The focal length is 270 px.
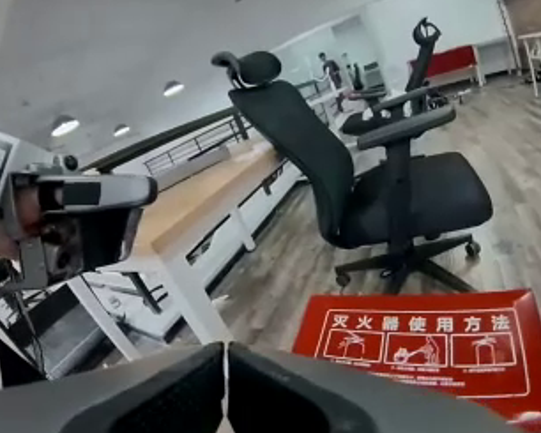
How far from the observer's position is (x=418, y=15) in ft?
13.657

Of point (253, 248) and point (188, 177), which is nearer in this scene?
point (188, 177)

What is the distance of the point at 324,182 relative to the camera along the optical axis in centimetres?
86.0

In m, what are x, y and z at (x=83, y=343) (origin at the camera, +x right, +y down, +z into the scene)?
(-1.015, 0.723, 1.188)

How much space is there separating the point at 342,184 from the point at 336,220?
178 mm

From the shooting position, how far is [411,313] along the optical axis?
0.378 m

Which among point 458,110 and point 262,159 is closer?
point 262,159

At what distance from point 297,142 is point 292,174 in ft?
6.900

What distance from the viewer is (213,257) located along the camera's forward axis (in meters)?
1.874

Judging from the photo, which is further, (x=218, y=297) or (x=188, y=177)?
(x=218, y=297)

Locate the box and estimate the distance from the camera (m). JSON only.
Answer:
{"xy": [428, 349], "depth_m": 0.324}

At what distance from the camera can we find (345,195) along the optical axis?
3.370 ft

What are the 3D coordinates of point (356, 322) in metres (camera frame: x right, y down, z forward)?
(0.137, 0.165, 0.405)

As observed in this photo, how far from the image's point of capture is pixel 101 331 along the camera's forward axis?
4.249ft

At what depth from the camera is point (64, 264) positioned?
0.696ft

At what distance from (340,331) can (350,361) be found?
5.4cm

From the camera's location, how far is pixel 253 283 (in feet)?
5.159

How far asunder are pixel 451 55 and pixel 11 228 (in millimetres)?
5912
